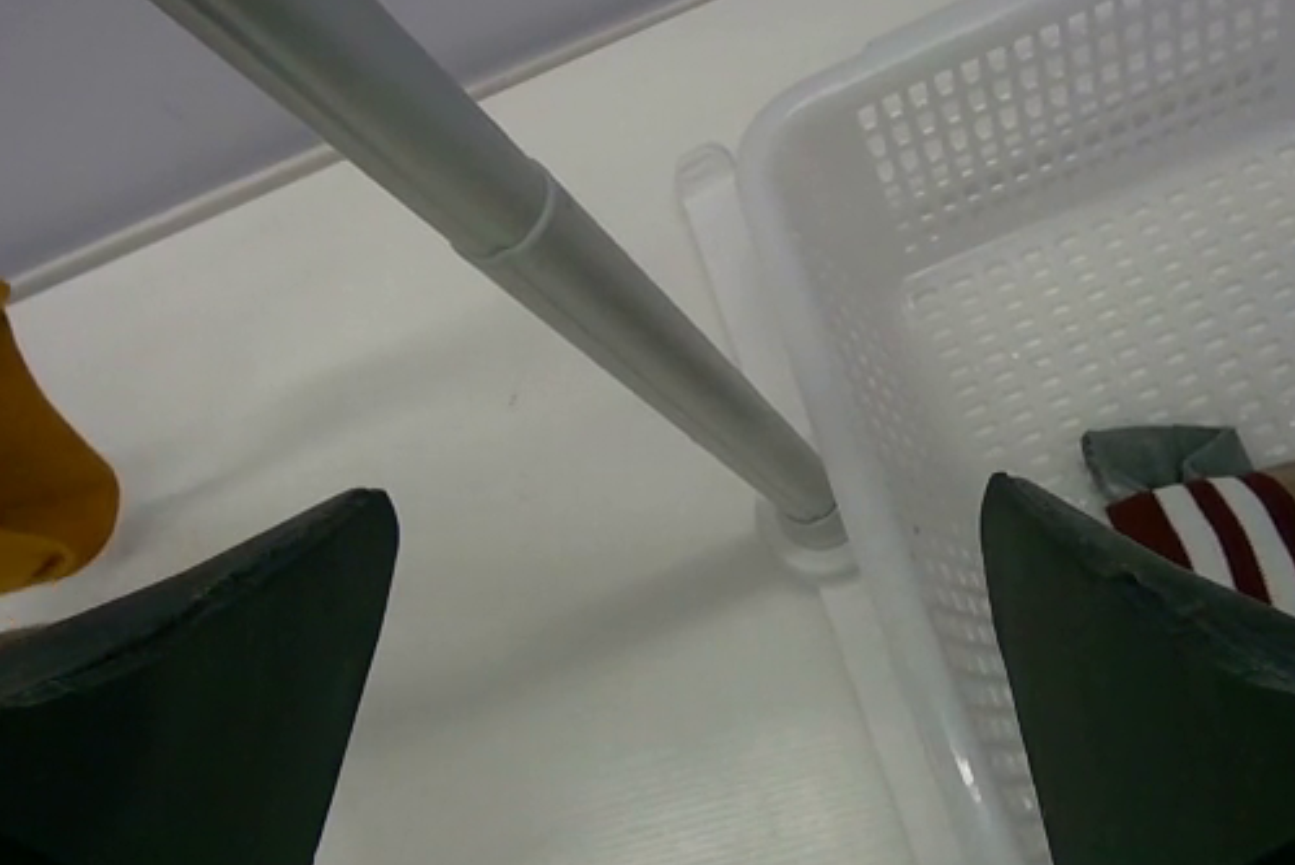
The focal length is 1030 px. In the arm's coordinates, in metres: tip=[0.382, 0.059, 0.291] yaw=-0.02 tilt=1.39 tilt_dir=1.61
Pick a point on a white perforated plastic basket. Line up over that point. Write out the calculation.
White perforated plastic basket: at (1135, 185)
Going straight down, the gripper lands at: (943, 760)
Offset right in the image ≈ 0.108 m
Offset up in the image ≈ 0.220 m
Image right, in the arm's axes = (cos(yaw), sin(yaw)) = (cos(-0.02), sin(-0.02)) = (1.000, -0.020)
Image up, in the arm's axes = (-sin(yaw), cos(yaw)) = (0.020, 1.000)
Move = offset right · image right + offset up · image up = 0.108 · (1.000, -0.020) + 0.220 · (0.020, 1.000) = (0.112, 0.218) m
Target = tip + move = (0.382, 0.059) + (0.112, 0.218) = (0.494, 0.277) m
Distance to move = √(0.112² + 0.218²) = 0.245 m
Lined up already (within 0.02 m)? 0.245 ≥ 0.02, so no
